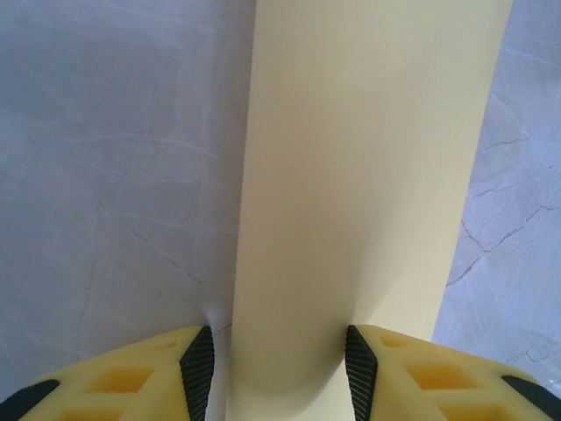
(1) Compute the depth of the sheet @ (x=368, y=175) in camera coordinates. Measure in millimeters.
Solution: 95 millimetres
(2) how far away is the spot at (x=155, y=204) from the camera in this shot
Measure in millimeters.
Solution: 77 millimetres
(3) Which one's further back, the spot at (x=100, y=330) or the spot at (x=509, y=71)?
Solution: the spot at (x=509, y=71)
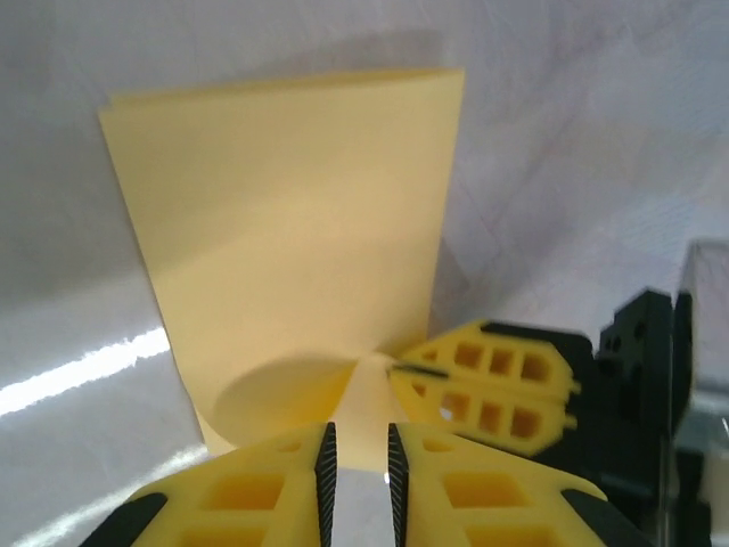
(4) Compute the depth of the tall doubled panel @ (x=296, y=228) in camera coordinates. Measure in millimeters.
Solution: 128 millimetres
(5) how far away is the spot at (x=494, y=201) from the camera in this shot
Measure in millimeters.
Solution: 183 millimetres
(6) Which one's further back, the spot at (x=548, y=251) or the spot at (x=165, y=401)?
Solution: the spot at (x=548, y=251)
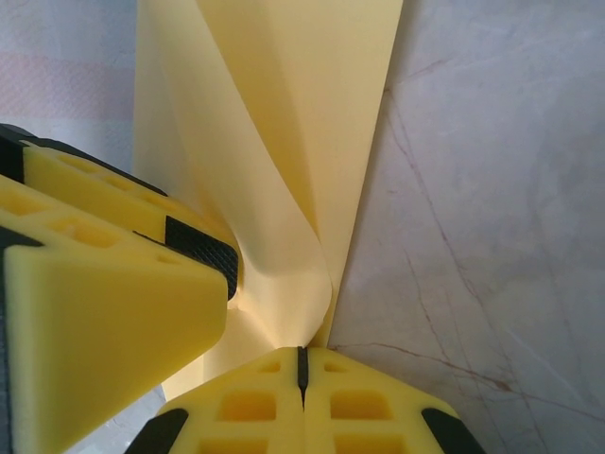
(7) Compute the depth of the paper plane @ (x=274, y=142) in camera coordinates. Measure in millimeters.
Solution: 88 millimetres
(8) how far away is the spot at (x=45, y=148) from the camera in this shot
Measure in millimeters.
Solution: 100 millimetres
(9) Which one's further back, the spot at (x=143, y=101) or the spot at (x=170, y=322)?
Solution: the spot at (x=143, y=101)
